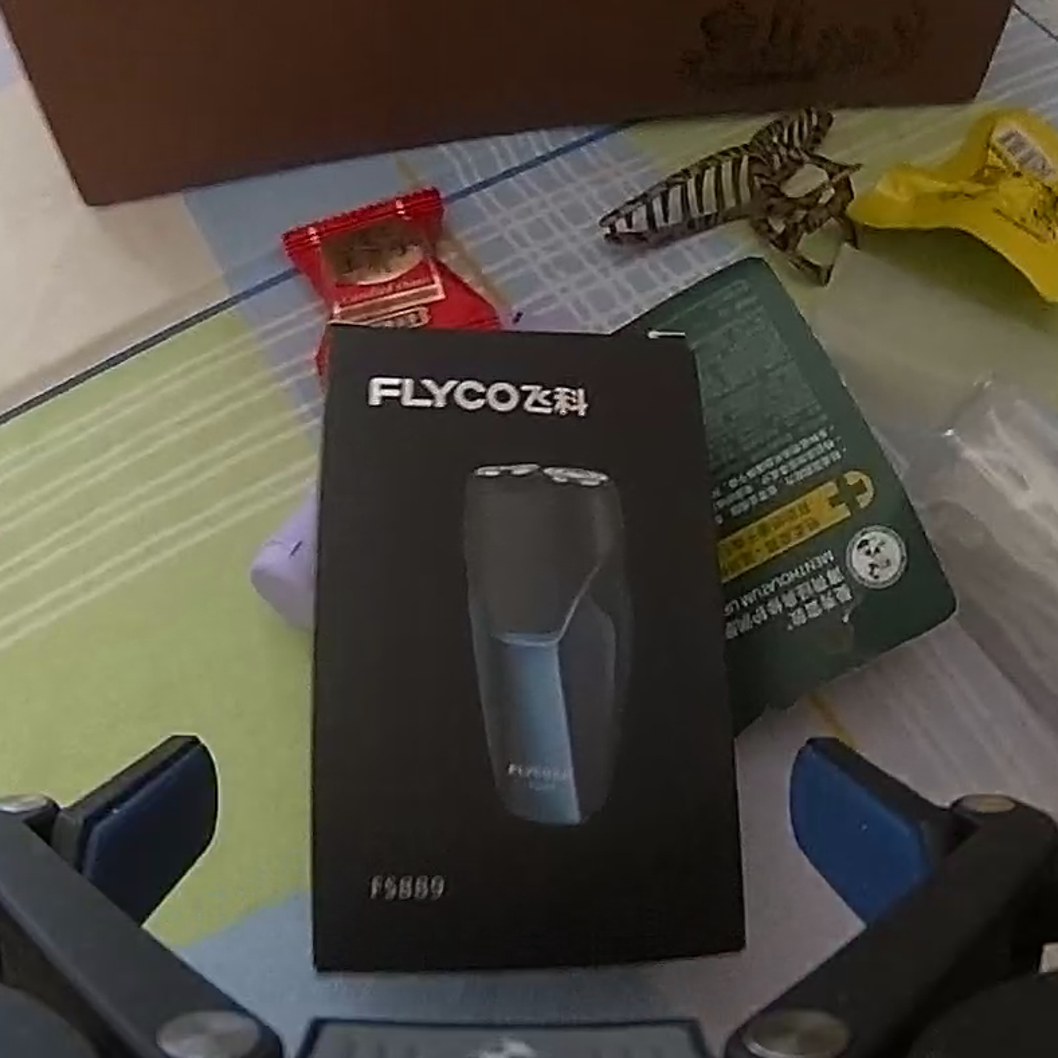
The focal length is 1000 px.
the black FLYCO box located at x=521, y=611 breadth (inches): 3.0
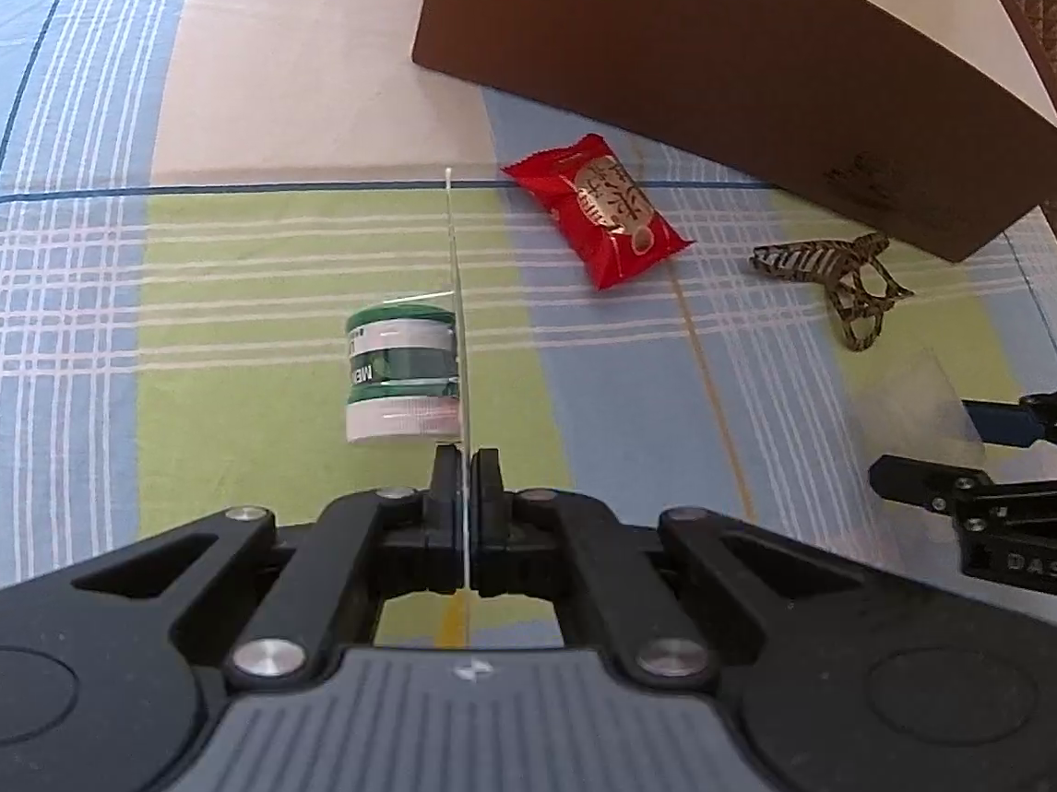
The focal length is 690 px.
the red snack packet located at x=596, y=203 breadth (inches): 1.5
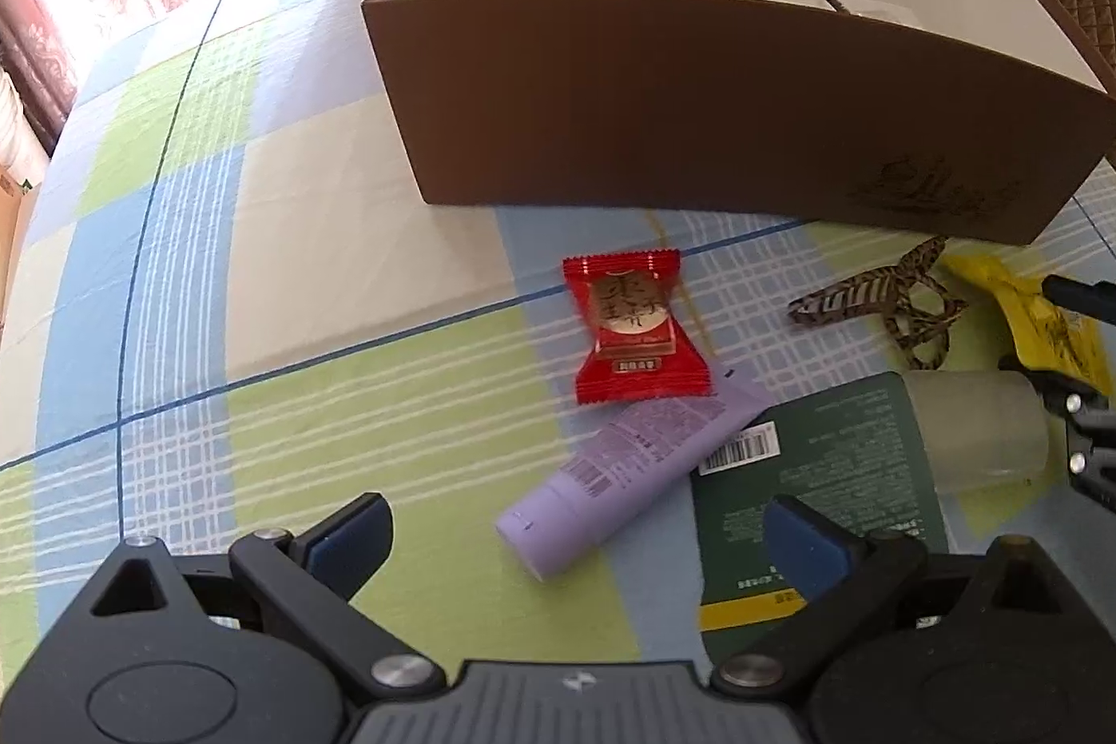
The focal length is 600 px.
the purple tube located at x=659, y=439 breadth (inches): 1.2
